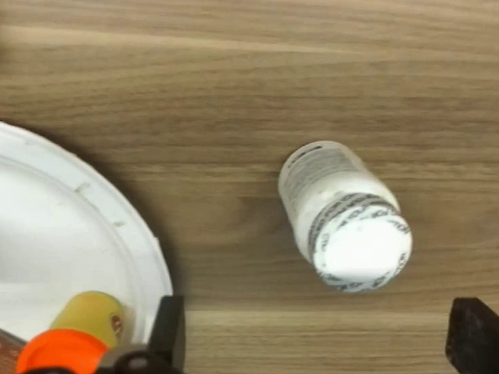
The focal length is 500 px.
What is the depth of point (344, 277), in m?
0.205
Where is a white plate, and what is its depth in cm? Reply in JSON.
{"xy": [50, 238], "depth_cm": 28.1}
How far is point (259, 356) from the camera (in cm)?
32.9
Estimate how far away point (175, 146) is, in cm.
26.2
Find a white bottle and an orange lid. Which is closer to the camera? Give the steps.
White bottle: at (350, 227), depth ≈ 19.5 cm
Orange lid: at (62, 348), depth ≈ 25.4 cm
Compare the depths: 19.5 < 25.4
Closer: white bottle
